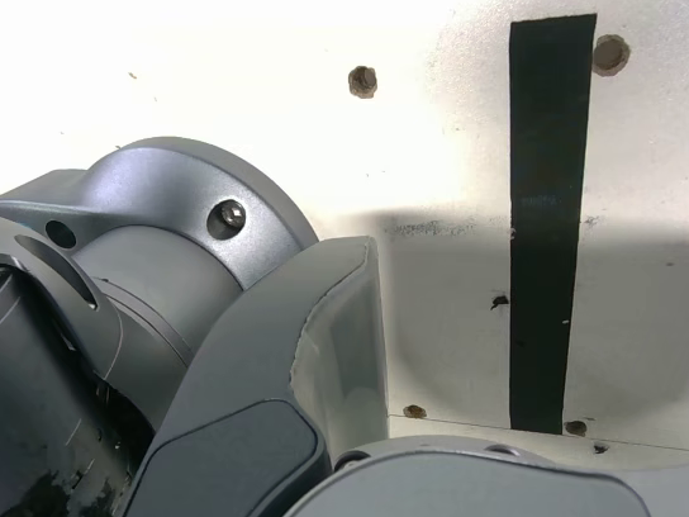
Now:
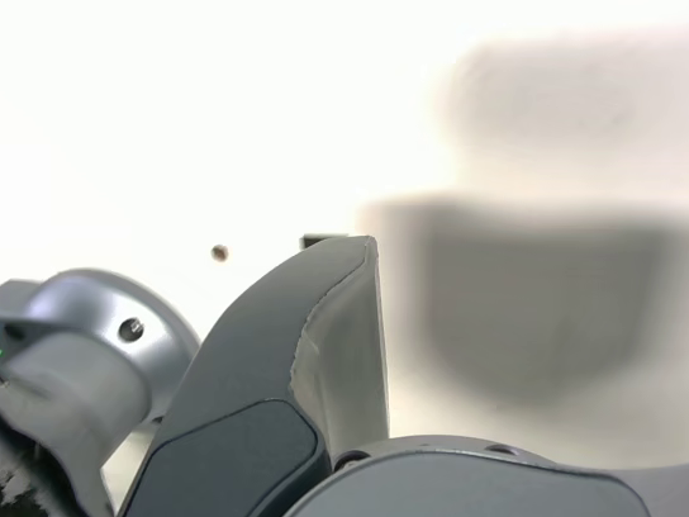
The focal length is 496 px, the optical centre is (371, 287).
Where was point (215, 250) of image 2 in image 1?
[355, 77]
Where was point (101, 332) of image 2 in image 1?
[184, 225]
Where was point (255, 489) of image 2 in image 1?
on the gripper
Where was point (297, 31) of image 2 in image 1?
out of view
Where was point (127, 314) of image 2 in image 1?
[218, 200]
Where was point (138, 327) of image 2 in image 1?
[236, 216]
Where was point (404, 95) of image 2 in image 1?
out of view
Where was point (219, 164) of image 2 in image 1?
out of view
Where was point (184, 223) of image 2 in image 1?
[305, 37]
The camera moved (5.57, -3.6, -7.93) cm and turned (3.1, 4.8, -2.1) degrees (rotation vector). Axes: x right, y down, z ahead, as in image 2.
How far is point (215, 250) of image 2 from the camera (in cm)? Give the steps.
Match in image 1: (355, 77)
Lens distortion: small
With the camera's turn undone = (355, 77) rotated by (-3.1, -4.8, 2.1) degrees = (321, 106)
Shift in y = 106 - 250 = -144 px
Pixels from centre = 106 - 287 = -181 px
Depth = (focal length * move down - pixels from centre * move ahead) / shift = (496 * (-3.6) - (-181) * (-7.93)) / (-144) = (-1785.6 - 1435.33) / (-144) = -3220.93 / (-144) = 22.4 cm
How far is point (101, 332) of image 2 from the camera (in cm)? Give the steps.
Match in image 1: (184, 225)
Lens distortion: small
With the camera's turn undone = (184, 225) rotated by (-3.1, -4.8, 2.1) degrees = (138, 243)
Shift in y = 243 - 332 = -89 px
Pixels from centre = 243 - 287 = -44 px
Depth = (focal length * move down - pixels from centre * move ahead) / shift = (496 * (-3.6) - (-44) * (-7.93)) / (-89) = (-1785.6 - 348.92) / (-89) = -2134.52 / (-89) = 24.0 cm
